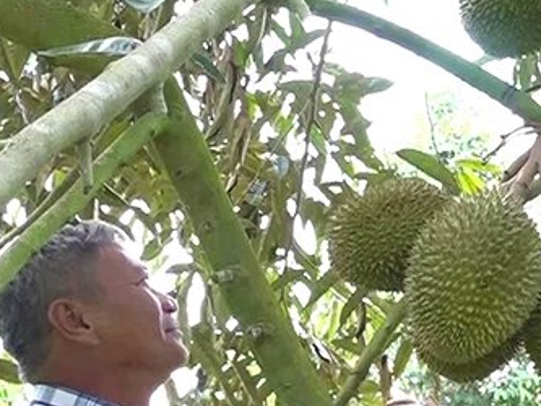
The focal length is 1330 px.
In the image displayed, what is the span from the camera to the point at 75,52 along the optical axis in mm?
585

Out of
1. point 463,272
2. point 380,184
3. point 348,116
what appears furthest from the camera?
point 348,116

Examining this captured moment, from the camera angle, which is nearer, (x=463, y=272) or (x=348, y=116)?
(x=463, y=272)

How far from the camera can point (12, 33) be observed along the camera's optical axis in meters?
0.99

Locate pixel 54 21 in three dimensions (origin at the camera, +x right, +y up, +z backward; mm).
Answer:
(-153, 129, -996)

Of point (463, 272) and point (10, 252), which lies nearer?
point (10, 252)

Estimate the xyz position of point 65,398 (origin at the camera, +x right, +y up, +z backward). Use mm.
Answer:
(-257, -249, -1729)

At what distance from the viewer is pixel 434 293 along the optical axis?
1.30m

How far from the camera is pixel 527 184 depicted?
1265mm

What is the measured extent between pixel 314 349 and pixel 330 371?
0.06 meters

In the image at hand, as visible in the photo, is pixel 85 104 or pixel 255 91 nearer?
pixel 85 104

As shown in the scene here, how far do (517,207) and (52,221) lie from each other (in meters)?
0.72

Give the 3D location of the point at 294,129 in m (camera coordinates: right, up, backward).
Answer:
(0.04, 0.10, -1.92)

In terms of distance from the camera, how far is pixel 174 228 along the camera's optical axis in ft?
6.95

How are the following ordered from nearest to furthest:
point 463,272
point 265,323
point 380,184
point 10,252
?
point 10,252
point 265,323
point 463,272
point 380,184

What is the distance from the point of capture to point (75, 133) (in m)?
0.47

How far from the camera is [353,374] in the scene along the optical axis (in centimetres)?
138

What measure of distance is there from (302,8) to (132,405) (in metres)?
1.22

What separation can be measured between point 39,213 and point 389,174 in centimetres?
94

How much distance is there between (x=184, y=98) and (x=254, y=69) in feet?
2.28

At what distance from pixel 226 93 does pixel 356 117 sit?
549mm

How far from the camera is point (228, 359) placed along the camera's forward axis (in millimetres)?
2092

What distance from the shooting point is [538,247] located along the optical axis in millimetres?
1325
